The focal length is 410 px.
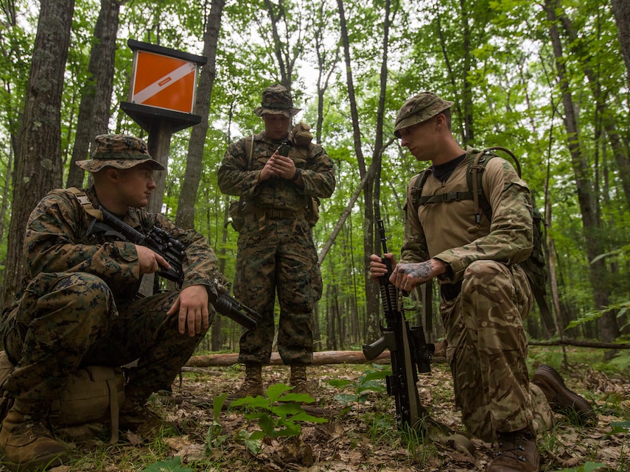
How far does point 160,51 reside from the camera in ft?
12.4

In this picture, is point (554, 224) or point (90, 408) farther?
point (554, 224)

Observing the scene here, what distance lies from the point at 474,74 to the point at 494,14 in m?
2.52

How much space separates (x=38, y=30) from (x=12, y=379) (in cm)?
406

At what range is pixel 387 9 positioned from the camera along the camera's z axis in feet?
30.5

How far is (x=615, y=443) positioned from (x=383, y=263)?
1759 millimetres

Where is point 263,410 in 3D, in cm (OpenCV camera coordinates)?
(-38, 127, 294)

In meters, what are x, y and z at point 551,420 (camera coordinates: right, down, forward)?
(1.57, 1.23, 2.72)

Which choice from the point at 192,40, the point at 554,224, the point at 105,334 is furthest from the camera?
the point at 554,224

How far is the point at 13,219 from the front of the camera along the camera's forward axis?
14.1 ft

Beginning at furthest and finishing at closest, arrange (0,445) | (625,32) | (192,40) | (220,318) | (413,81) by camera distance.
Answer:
(220,318)
(192,40)
(413,81)
(625,32)
(0,445)

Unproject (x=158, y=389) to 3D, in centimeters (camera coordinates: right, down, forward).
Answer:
(-104, 102, 269)

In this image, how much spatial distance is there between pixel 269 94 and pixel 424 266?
2.51 metres

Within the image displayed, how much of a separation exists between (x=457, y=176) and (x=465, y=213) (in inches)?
10.9

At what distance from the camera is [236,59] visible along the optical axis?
12690 millimetres

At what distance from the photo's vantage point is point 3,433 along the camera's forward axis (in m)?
2.10

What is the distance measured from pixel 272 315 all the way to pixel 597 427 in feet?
8.70

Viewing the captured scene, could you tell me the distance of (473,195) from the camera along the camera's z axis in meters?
2.72

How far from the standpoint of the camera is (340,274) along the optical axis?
2178 cm

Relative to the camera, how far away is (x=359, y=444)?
8.13 feet

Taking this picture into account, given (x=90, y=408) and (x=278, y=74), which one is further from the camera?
(x=278, y=74)

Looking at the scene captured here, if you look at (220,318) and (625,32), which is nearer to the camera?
(625,32)

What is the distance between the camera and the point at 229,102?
12.3 metres
